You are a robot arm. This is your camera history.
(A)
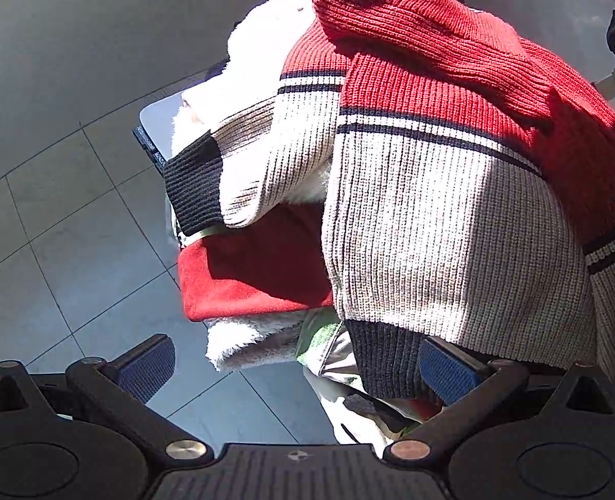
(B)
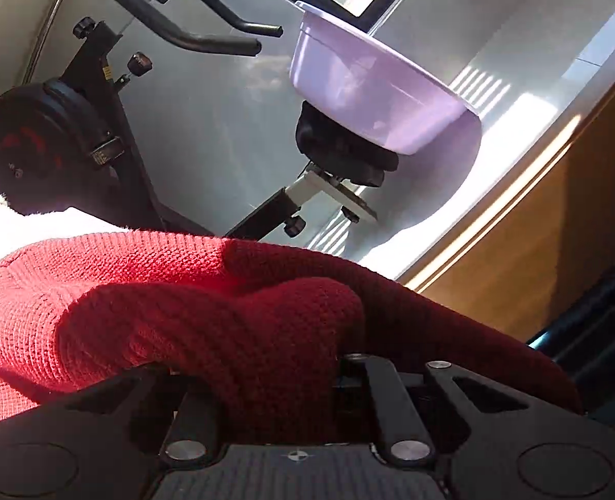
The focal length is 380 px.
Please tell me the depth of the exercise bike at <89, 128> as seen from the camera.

about 71.0 centimeters

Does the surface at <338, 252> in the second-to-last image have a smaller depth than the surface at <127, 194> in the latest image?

yes

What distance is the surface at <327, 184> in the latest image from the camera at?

about 75.1 centimeters

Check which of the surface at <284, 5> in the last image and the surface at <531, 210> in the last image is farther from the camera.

the surface at <284, 5> in the last image

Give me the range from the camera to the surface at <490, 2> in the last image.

about 92.2 centimeters

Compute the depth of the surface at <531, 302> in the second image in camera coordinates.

about 61.9 centimeters

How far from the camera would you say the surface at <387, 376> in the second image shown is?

about 9.0 centimeters

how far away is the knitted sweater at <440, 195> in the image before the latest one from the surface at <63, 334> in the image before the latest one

about 90.8 centimeters

